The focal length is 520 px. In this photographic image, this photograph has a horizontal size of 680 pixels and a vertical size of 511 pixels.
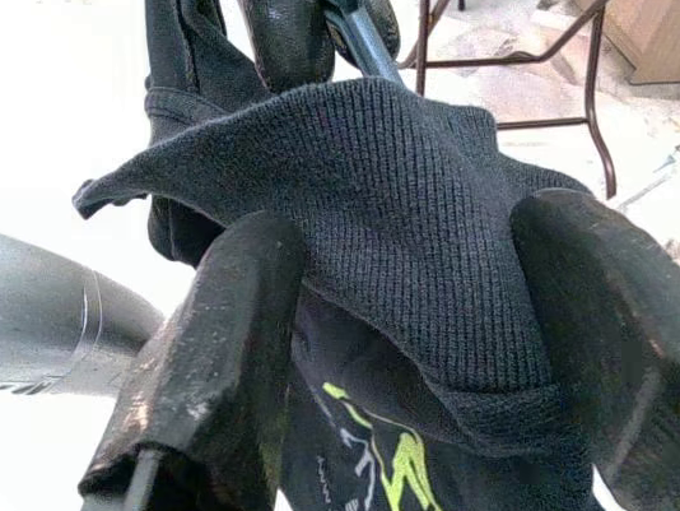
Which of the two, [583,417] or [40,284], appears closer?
[583,417]

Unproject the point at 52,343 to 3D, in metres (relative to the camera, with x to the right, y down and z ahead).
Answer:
(-0.165, 0.051, 0.298)

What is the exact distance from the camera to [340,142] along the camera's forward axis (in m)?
0.092

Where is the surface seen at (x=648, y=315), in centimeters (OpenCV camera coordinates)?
(3.7, 0.7, 5.9)

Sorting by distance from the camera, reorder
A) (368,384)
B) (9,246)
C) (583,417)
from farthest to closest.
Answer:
(9,246) → (368,384) → (583,417)

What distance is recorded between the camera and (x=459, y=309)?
84 millimetres

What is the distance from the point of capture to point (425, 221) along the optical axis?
88mm

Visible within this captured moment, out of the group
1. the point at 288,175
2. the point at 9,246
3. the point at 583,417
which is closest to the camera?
the point at 583,417

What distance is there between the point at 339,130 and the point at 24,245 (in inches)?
11.02

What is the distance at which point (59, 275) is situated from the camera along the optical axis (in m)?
0.307

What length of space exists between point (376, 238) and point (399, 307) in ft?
0.044

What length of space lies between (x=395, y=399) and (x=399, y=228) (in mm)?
52

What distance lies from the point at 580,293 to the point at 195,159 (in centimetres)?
8.0

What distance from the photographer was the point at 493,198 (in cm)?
9.4

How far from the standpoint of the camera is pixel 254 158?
102 millimetres

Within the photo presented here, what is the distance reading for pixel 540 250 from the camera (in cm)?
8.1

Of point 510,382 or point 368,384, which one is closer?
point 510,382

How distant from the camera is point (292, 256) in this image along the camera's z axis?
3.16 inches

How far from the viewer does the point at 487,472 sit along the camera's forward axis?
9.7 cm

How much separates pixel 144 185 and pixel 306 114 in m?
0.050

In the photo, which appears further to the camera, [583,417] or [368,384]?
[368,384]

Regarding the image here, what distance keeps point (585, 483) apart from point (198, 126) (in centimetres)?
10.0

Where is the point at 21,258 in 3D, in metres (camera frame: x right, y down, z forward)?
(-0.178, 0.001, 0.289)
